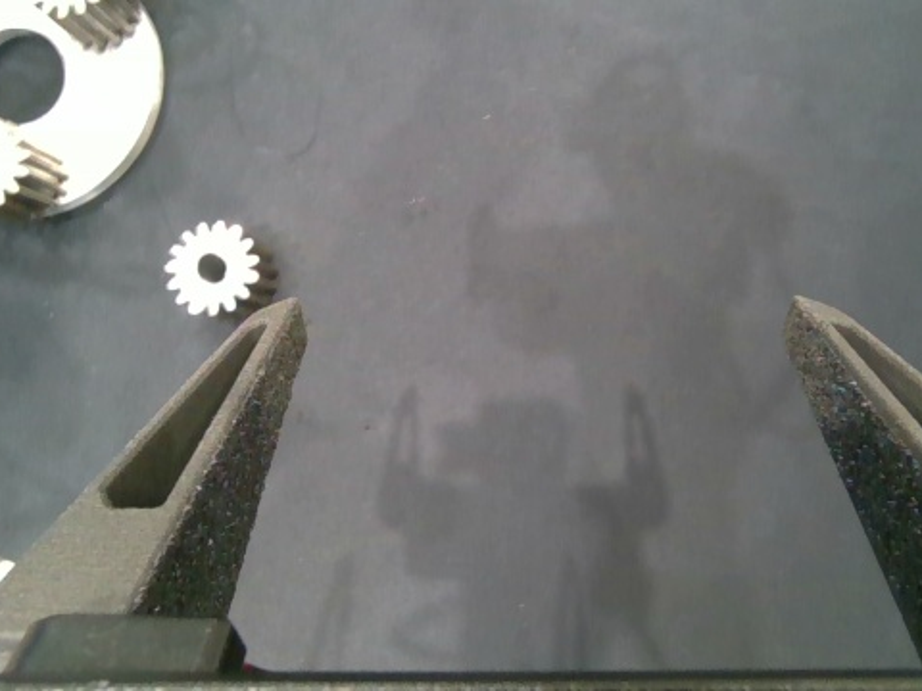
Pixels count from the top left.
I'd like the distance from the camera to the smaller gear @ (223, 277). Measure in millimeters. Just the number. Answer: 291
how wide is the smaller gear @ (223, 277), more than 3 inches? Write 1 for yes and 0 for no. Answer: 0
